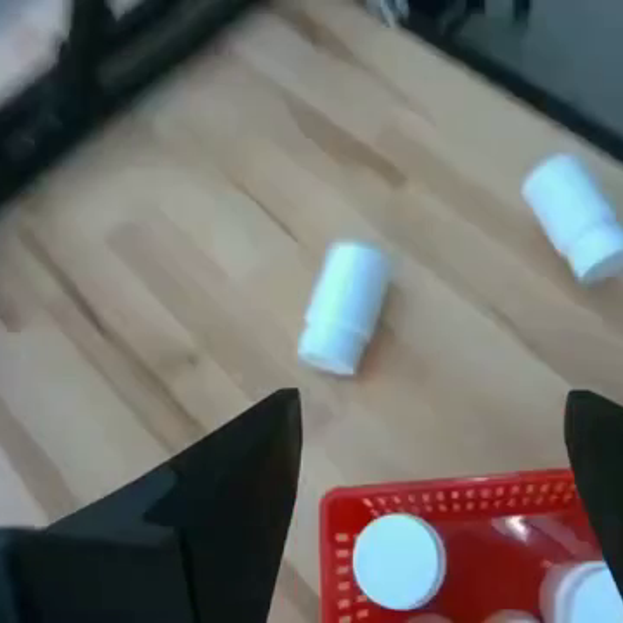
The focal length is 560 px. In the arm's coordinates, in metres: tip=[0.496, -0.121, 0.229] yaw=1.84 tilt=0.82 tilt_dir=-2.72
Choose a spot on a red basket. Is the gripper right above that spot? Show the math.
Red basket: pixel (456, 500)
Where the gripper would land: (472, 527)
Offset right in the picture ≈ -0.007 m
Offset up in the picture ≈ 0.009 m
Picture right, in the arm's axes = (cos(yaw), sin(yaw)) = (cos(1.84), sin(1.84)) = (-0.266, 0.964)
Picture up, in the arm's axes = (-sin(yaw), cos(yaw)) = (-0.964, -0.266)
Move = offset right · picture right + offset up · picture up = -0.007 · (-0.266, 0.964) + 0.009 · (-0.964, -0.266) = (-0.007, -0.009) m
New position = tip + move = (0.496, -0.121) + (-0.007, -0.009) = (0.489, -0.130) m
Distance to move = √((-0.007)² + (-0.009)²) = 0.011 m
Lined up (within 0.02 m)? 0.011 < 0.02, so yes
